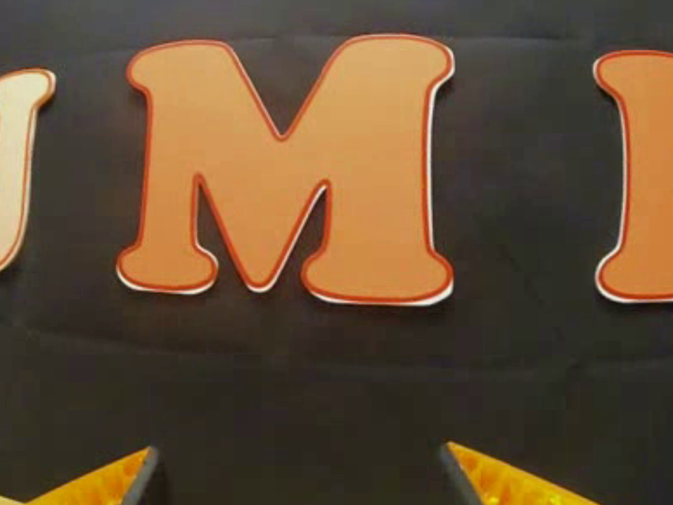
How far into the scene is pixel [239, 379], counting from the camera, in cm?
Approx. 55.4 cm.
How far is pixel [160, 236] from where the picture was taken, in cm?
Approx. 55.8 cm.
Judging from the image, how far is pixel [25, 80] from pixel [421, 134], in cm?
Approx. 49.9 cm.
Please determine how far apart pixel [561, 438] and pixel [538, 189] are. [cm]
Approx. 28.8 cm.
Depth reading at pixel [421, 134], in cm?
Approx. 52.0 cm.
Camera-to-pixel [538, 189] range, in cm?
Approx. 50.7 cm.
